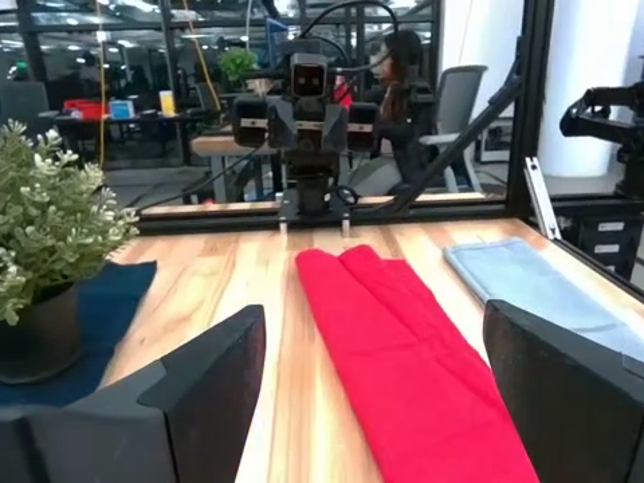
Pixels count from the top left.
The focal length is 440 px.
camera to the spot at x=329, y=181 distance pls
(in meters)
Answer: 0.748 m
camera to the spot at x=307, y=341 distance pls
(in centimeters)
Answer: 43.9 cm
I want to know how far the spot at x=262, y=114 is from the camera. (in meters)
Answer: 0.567 m
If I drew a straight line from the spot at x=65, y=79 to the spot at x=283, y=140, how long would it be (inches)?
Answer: 182.5 in
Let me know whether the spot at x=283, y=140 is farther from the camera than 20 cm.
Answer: Yep
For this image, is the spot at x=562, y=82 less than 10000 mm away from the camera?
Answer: Yep
